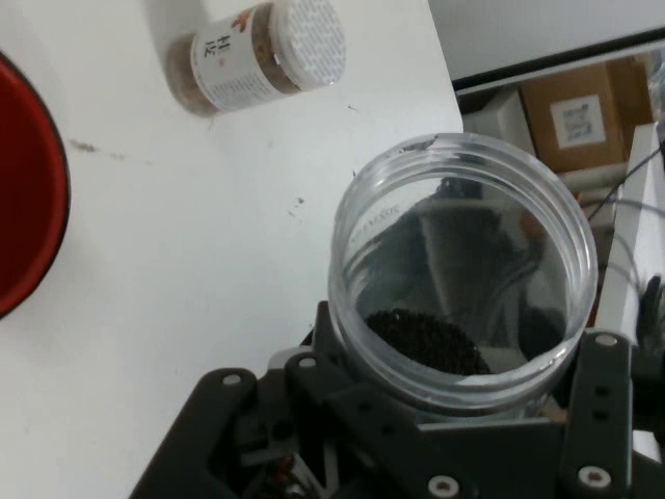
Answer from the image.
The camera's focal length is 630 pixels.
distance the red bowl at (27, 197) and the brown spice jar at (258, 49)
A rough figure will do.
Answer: Somewhere around 17 cm.
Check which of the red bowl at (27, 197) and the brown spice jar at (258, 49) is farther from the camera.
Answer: The brown spice jar is further.
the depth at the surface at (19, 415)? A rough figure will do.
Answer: It's roughly 36 cm from the lens.
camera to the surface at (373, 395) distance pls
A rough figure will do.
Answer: It's about 12 cm away.
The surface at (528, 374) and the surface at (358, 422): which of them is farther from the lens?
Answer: The surface at (528, 374) lies farther out.
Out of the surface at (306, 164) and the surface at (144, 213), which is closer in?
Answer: The surface at (144, 213), I think.
